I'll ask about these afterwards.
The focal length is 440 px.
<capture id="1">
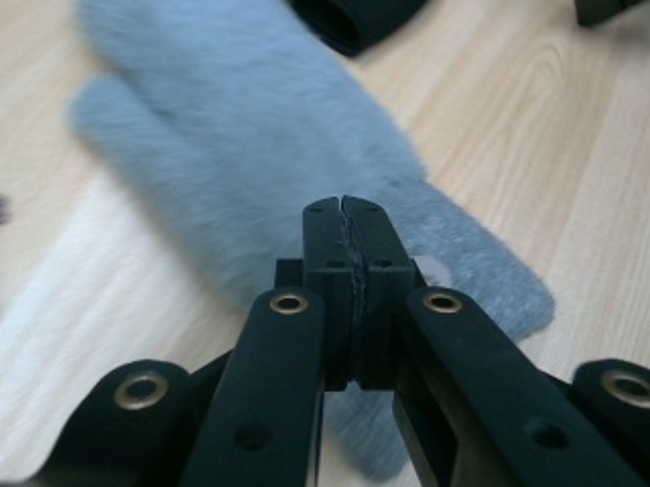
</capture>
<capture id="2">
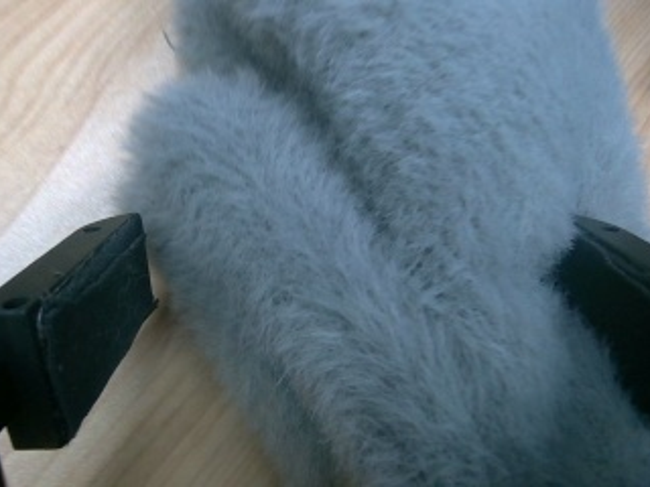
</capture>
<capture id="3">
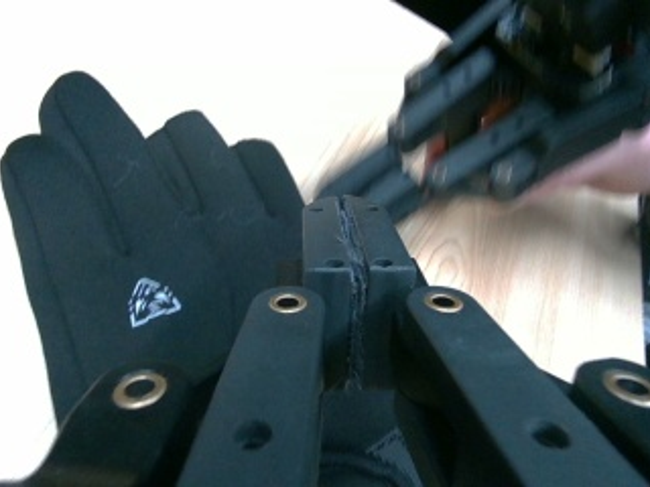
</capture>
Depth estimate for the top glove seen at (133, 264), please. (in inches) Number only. 6.5
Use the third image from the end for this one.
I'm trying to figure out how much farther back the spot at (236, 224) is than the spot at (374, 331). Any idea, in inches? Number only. 2.5
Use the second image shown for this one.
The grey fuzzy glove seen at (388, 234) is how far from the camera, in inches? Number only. 3.4
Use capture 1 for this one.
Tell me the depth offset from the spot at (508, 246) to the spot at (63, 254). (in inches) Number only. -1.1
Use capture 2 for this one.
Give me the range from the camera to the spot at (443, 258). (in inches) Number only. 3.4
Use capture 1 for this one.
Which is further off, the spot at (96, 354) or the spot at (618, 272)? spot at (618, 272)
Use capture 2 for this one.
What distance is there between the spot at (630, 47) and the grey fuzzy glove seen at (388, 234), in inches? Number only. 6.0
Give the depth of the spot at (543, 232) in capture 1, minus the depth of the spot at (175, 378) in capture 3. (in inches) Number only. 4.7
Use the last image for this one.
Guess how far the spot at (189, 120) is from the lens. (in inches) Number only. 8.4
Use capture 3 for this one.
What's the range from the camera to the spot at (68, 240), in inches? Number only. 6.3
